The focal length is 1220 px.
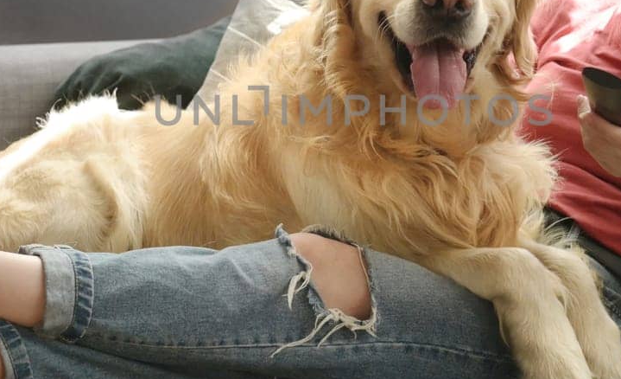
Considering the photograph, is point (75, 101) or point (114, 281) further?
point (75, 101)

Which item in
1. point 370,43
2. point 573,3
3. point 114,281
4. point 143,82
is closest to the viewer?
point 114,281

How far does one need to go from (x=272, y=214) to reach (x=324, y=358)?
0.36 metres

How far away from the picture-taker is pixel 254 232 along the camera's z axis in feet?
5.96

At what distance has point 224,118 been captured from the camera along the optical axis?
189 centimetres

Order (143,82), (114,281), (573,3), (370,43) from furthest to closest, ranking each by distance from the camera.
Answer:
1. (143,82)
2. (573,3)
3. (370,43)
4. (114,281)

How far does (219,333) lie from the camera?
1473 mm

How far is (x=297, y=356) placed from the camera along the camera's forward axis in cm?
150

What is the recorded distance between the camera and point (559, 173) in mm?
1841

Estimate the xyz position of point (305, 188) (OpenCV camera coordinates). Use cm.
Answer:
(-1, 0, 174)

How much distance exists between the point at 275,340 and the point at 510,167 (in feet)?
1.52

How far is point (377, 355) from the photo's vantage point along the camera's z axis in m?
1.52

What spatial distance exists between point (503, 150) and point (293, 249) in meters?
0.39

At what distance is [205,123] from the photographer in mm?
1942

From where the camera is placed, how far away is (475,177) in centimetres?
174

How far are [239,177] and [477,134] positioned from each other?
0.36 metres

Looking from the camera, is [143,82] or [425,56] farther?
[143,82]

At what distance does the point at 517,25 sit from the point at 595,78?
43 cm

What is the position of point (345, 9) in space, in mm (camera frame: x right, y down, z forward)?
(52, -264, 1786)

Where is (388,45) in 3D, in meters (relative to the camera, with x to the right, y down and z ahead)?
(0.11, -0.20, 1.71)

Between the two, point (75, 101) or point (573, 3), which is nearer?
point (573, 3)

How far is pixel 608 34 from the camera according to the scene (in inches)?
74.8

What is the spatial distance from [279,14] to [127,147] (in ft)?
1.94
